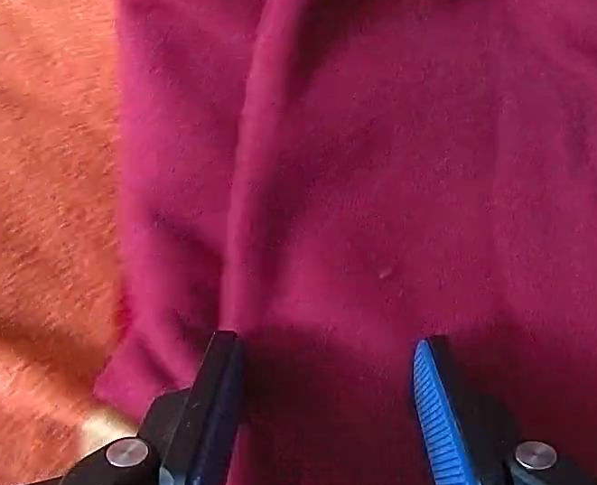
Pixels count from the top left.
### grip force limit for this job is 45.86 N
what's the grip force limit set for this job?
45.86 N

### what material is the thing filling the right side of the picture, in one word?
fabric

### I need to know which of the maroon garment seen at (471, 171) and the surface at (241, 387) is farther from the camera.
the maroon garment seen at (471, 171)

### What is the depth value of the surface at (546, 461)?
74 mm

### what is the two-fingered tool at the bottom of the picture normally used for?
gripping and picking things up

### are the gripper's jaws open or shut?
the jaws are open with a wide gap between them.

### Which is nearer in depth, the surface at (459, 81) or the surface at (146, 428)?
the surface at (146, 428)

